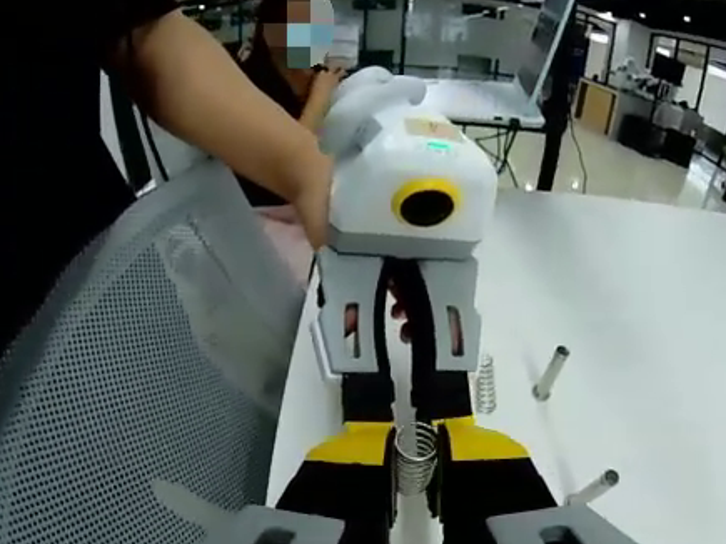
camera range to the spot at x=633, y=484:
178 millimeters
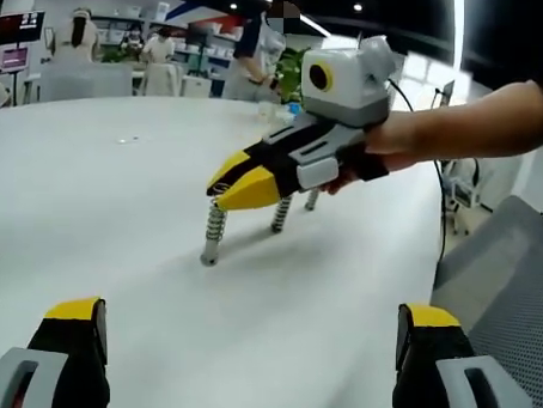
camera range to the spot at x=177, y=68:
2409 millimeters
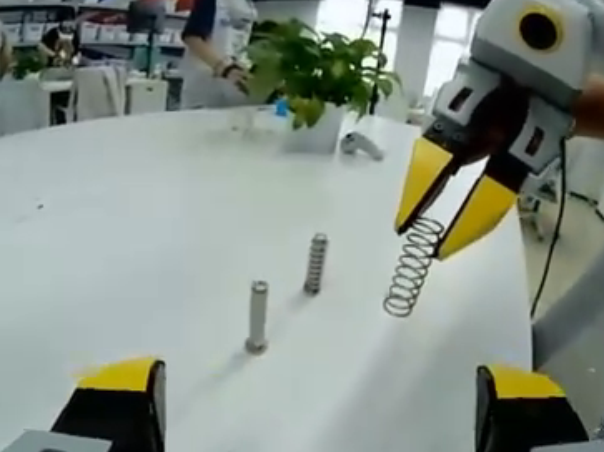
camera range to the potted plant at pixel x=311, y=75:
783 millimeters
